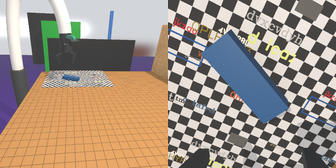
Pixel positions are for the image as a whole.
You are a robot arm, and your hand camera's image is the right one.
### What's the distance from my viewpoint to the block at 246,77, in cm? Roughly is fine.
18 centimetres

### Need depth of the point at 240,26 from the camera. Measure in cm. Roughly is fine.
18 centimetres

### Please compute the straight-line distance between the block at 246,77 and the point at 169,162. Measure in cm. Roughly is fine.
15 centimetres

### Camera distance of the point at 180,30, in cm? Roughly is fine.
19 centimetres

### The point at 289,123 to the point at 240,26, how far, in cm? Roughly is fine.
11 centimetres

